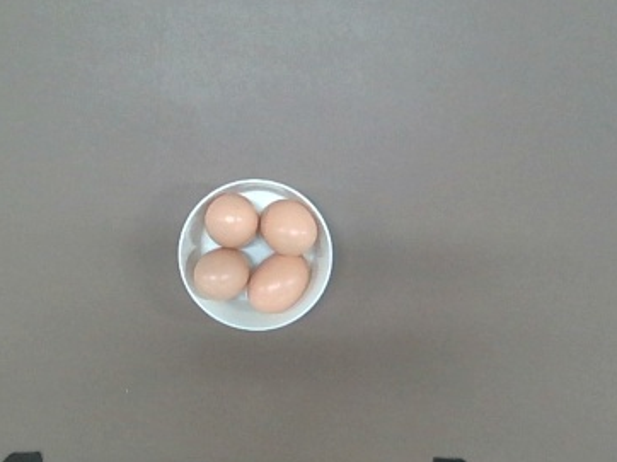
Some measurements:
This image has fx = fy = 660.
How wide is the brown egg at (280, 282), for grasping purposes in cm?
about 4.5 cm
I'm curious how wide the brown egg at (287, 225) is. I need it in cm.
about 4.6 cm
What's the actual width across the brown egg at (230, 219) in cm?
about 4.0 cm
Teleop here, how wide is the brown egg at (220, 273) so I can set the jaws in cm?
about 4.2 cm
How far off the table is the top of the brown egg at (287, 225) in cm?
about 5.2 cm
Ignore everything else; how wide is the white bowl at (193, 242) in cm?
about 12.0 cm
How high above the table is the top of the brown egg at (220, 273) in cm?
about 5.3 cm
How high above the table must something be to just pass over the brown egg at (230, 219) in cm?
about 5.3 cm
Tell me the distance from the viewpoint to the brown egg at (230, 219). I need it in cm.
about 50.0 cm
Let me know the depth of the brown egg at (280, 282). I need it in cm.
about 51.3 cm
